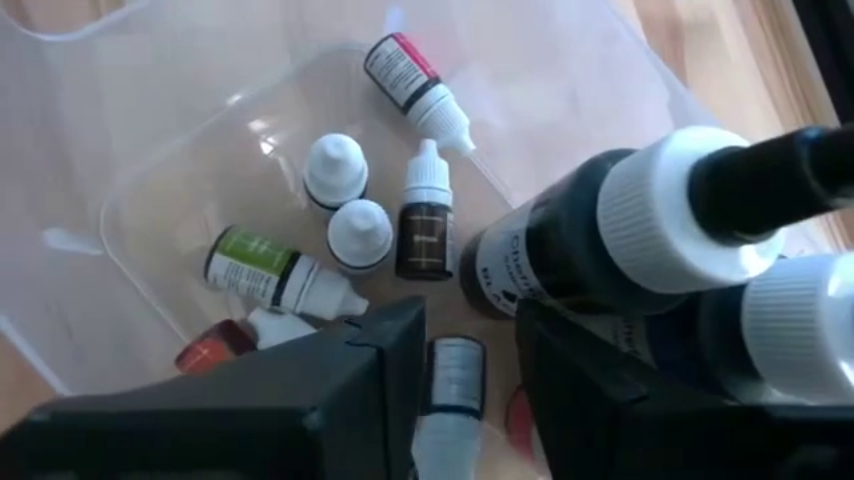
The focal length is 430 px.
Q1. Distance from the jaw tips to the small white-capped bottle at pixel (x=360, y=232) along the approach axis?
A1. Roughly 2.3 cm.

Q2. How far off is the white cap at pixel (x=674, y=260) from the fingertips in each gripper direction?
A2. 2.4 cm right, 3.1 cm up, 3.9 cm back.

Q3. lateral/vertical alignment correction for the small white-capped bottle at pixel (x=360, y=232)
A3. 3.2 cm left, 1.3 cm up.

